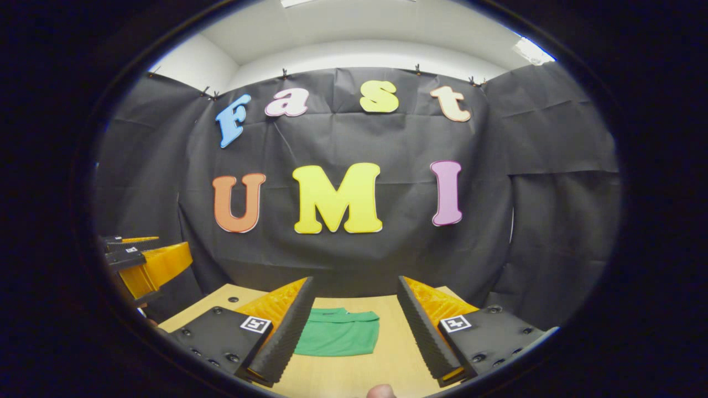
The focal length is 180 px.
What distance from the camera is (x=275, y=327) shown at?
6.3 centimetres

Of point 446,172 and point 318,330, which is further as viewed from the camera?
point 446,172

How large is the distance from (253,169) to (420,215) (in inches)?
30.33

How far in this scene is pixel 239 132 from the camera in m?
0.715

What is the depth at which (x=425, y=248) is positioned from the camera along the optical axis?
2.303 ft

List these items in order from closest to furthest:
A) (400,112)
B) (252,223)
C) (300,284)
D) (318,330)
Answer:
(300,284)
(318,330)
(252,223)
(400,112)

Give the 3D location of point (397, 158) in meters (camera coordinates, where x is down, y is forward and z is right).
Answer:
(-0.221, 0.731, 0.189)

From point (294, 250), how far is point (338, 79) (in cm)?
100.9

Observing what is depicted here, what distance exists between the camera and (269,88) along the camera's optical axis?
0.731 meters

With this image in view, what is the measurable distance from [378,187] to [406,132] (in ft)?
1.106

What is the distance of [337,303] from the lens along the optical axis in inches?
25.60

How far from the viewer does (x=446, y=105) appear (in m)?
0.737

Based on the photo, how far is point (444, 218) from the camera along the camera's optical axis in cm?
70.2

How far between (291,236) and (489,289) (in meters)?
1.137

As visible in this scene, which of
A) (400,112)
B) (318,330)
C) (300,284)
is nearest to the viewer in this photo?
(300,284)

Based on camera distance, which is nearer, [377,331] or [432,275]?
[377,331]

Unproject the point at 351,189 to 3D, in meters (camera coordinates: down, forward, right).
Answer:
(-0.067, 0.715, -0.011)

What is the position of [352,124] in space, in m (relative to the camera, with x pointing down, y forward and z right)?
(-0.414, 0.746, -0.010)

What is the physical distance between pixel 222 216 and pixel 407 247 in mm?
860

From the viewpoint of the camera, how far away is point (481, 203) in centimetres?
70.8

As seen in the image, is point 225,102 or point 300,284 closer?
point 300,284

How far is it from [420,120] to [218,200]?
42.80 inches

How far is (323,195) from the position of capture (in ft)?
2.330
